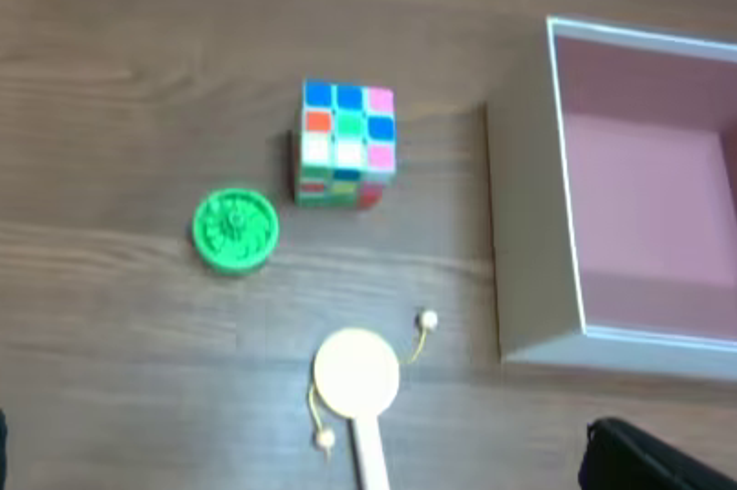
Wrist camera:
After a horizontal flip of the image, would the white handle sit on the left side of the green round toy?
yes
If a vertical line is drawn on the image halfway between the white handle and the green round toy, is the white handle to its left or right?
right
